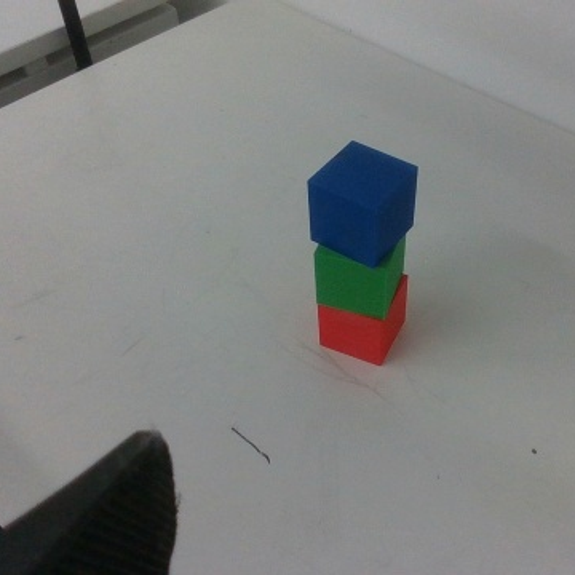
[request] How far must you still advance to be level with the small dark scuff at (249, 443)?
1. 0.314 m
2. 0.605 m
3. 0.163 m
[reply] 1
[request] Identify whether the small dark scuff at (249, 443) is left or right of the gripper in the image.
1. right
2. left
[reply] 2
